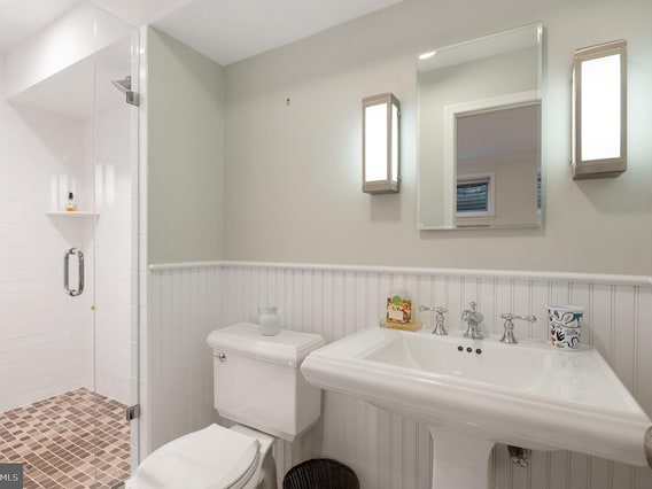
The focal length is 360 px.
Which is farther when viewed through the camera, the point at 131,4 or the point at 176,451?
the point at 131,4

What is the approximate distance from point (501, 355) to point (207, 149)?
1.70 metres

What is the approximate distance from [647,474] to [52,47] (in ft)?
11.2

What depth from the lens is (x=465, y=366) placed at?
1.27 metres

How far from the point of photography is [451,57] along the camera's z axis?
1447 mm

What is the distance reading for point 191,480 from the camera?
3.66ft

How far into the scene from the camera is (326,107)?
5.70ft

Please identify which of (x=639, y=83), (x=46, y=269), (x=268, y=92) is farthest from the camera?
(x=46, y=269)

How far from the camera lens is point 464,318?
4.36ft

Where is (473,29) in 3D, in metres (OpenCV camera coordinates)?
(0.58, -0.85, 1.43)

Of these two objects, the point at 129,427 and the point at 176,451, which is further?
the point at 129,427

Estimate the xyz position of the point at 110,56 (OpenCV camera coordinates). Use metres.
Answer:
(-1.01, -0.88, 1.62)

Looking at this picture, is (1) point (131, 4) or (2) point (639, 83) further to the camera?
(1) point (131, 4)

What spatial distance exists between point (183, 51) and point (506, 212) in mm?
1727

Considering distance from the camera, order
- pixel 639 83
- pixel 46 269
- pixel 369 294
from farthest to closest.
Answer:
pixel 46 269
pixel 369 294
pixel 639 83

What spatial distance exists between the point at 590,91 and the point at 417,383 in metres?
1.08

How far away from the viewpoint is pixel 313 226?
178 cm

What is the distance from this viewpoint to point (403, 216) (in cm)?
155

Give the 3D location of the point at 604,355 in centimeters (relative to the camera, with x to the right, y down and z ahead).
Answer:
(92, 37, 123)

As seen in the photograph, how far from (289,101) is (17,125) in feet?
6.93

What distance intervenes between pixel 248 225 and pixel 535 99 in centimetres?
143

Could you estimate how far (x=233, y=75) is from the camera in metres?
2.04

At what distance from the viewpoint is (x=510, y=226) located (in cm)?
135
